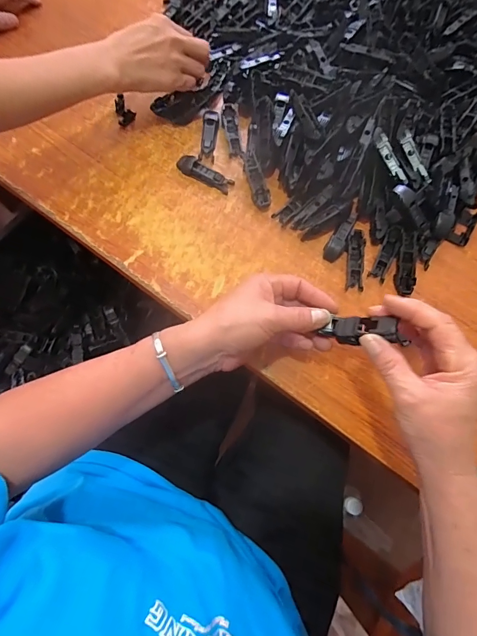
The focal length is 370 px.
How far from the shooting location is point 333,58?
0.465 meters

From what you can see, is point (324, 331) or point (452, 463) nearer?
point (452, 463)

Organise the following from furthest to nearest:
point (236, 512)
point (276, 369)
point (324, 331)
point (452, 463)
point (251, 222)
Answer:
1. point (236, 512)
2. point (251, 222)
3. point (276, 369)
4. point (324, 331)
5. point (452, 463)

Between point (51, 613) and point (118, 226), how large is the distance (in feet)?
1.173

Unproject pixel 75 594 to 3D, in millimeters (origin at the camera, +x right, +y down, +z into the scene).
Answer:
(-103, 174, 234)

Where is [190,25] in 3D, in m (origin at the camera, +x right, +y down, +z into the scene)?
(-0.065, -0.401, 0.508)

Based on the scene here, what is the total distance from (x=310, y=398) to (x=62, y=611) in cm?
26.6

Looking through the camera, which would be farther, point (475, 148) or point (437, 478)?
point (475, 148)

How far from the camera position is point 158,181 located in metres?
0.455

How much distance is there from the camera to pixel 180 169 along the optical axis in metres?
0.456

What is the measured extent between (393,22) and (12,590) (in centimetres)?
68.4

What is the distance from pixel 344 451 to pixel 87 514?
32.7cm

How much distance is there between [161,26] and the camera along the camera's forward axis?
398mm

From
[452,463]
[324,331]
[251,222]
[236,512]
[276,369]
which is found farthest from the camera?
[236,512]

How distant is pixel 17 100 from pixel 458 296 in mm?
498

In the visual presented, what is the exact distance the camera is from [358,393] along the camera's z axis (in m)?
0.399

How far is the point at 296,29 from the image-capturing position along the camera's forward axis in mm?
487

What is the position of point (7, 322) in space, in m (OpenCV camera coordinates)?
(-0.455, 0.009, 0.731)

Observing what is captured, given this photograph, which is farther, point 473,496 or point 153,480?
point 153,480

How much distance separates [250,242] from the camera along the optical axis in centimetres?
44.0

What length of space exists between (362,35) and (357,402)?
1.521 feet

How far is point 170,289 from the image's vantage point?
41.9cm

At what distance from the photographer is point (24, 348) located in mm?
698
